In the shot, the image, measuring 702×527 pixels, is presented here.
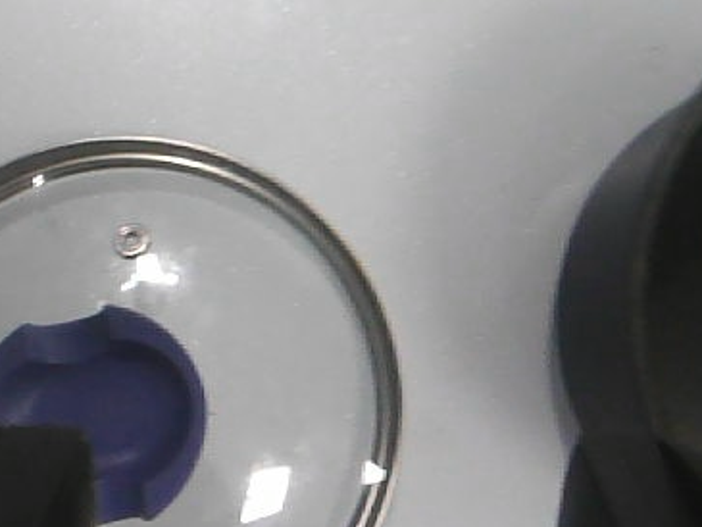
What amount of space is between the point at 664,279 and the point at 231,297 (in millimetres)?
137

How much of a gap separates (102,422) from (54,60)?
11.9 cm

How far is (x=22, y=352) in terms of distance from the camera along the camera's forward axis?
241mm

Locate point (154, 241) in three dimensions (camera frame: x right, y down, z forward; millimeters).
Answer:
(-62, -7, 297)

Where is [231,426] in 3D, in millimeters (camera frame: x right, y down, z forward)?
(-37, 50, 292)

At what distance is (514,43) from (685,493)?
0.23 metres

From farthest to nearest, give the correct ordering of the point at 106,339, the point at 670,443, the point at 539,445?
the point at 539,445 > the point at 106,339 > the point at 670,443

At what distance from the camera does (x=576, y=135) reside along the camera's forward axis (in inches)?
12.04

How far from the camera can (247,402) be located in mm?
294

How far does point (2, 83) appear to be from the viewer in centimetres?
29.5

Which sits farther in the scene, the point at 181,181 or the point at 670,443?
the point at 181,181

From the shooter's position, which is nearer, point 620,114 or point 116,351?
point 116,351

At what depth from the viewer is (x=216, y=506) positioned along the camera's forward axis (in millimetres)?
289

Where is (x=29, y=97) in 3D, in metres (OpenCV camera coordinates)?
(-0.100, -0.052, 0.296)

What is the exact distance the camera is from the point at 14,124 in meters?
0.29

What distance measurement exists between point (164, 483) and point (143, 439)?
1.5cm

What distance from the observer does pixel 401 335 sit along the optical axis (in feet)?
0.97

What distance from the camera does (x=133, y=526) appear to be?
28.8 centimetres

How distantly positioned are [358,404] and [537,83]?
0.12 meters

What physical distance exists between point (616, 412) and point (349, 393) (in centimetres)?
8.7

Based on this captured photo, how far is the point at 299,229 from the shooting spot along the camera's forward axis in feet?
0.98

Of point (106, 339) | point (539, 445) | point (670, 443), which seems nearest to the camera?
point (670, 443)

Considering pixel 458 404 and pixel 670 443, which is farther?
pixel 458 404
